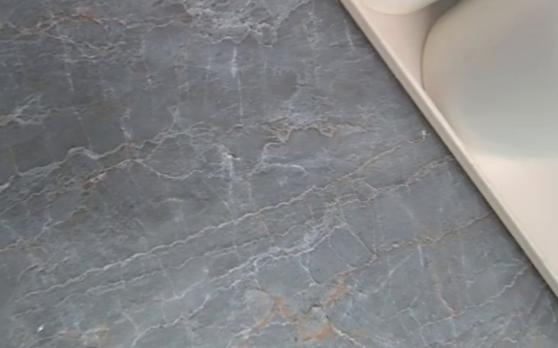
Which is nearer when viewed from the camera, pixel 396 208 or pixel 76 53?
pixel 76 53

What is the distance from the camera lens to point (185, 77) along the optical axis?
18.2 cm

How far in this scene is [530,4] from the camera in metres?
0.172

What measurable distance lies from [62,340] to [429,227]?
17.1 centimetres

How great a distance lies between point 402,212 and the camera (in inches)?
8.92

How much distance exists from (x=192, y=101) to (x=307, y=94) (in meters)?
0.055

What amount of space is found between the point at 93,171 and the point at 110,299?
0.154 ft

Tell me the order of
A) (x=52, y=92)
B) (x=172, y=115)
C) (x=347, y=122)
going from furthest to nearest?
(x=347, y=122)
(x=172, y=115)
(x=52, y=92)

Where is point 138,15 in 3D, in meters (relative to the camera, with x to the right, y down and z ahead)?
(-0.060, -0.063, 0.174)

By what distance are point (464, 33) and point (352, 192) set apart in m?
0.083

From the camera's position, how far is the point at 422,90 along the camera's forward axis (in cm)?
22.0

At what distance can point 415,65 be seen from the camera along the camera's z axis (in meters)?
0.230

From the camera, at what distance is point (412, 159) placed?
0.230 metres

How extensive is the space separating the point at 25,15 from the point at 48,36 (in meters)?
0.012

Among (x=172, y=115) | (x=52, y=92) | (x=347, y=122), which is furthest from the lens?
(x=347, y=122)

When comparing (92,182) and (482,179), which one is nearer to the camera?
(92,182)

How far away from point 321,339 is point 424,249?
66 millimetres

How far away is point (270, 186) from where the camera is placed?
198mm

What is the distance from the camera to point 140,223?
17.4 centimetres

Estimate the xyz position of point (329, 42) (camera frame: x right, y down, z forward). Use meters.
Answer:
(0.023, -0.060, 0.212)

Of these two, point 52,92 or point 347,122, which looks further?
point 347,122

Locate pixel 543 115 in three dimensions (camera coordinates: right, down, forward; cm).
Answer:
(9.7, -2.2, 18.2)

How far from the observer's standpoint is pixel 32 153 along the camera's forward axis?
156mm
